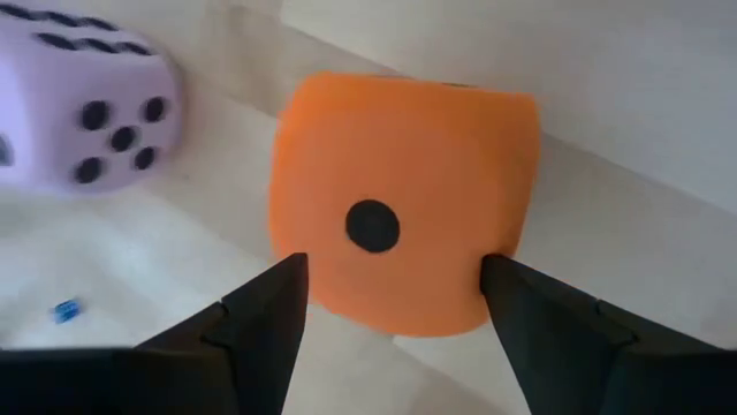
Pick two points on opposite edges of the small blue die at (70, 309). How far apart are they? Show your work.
Physical span ~ 2.8 cm
Edges: (53, 315), (81, 306)
Span in pixels = sqrt((81 - 53)**2 + (315 - 306)**2) = 29 px
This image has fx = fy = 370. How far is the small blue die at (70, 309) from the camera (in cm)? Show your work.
Distance = focal length * physical span / span in pixels = 370 * 2.8 / 29 = 35.7 cm
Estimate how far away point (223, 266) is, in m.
0.255
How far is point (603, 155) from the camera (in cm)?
15.1
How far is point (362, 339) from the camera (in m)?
0.226
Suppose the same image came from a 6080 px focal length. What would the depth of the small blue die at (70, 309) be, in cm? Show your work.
Distance = focal length * physical span / span in pixels = 6080 * 2.8 / 29 = 587.0 cm
